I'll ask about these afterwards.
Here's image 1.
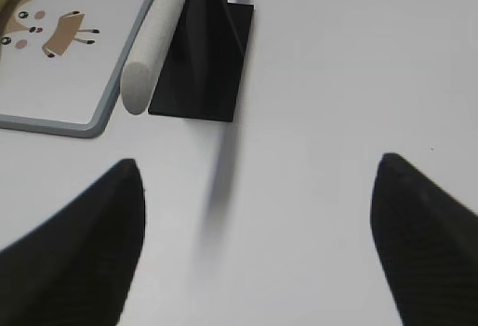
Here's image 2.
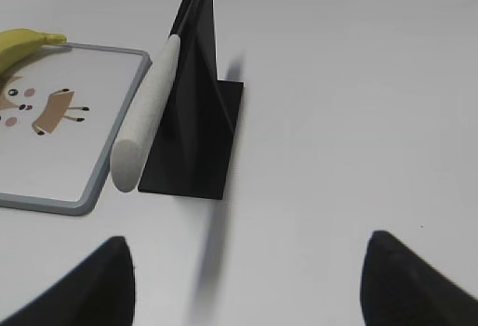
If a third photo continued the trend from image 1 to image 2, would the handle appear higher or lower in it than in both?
lower
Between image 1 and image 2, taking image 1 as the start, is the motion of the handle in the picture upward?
no
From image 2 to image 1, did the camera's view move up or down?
down
